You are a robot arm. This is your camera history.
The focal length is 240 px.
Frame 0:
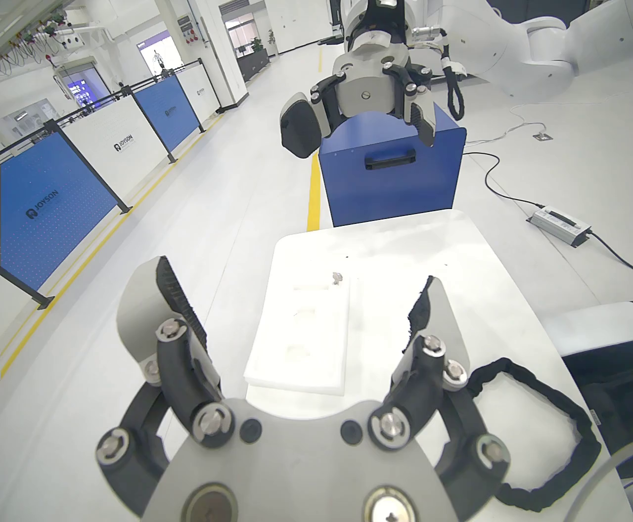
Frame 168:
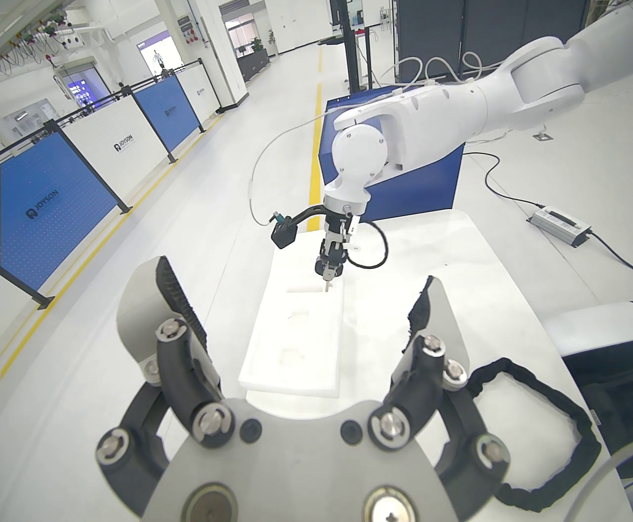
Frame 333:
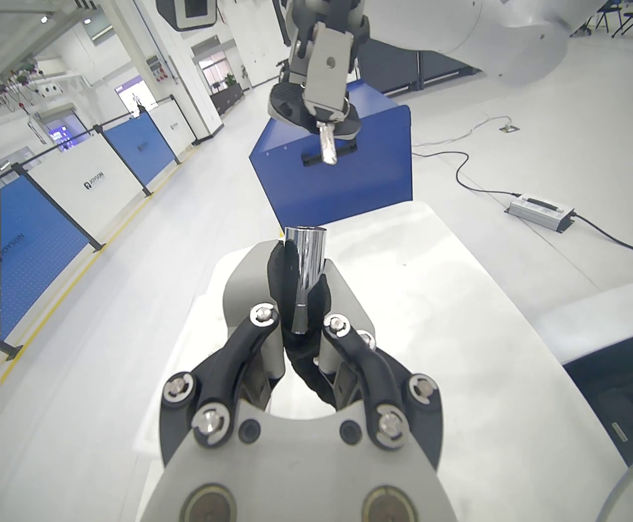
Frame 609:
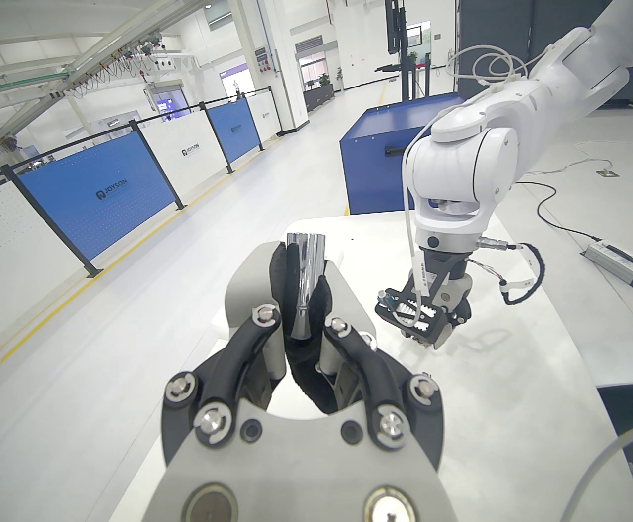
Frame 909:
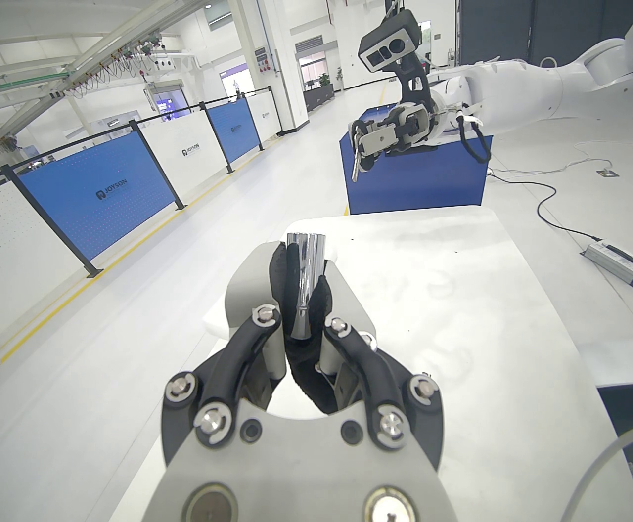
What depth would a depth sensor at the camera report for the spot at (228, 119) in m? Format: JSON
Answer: {"value_m": 4.29}
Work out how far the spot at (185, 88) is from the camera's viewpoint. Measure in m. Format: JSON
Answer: {"value_m": 5.79}
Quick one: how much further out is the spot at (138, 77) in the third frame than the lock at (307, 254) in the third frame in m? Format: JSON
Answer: {"value_m": 4.80}
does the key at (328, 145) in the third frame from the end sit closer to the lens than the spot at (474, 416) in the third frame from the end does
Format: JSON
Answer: {"value": true}
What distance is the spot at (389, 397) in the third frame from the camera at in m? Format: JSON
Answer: {"value_m": 0.07}
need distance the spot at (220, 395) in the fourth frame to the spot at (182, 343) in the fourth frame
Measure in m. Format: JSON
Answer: {"value_m": 1.52}
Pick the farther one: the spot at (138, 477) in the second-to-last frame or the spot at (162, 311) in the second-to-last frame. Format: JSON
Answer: {"value": "spot at (162, 311) in the second-to-last frame"}
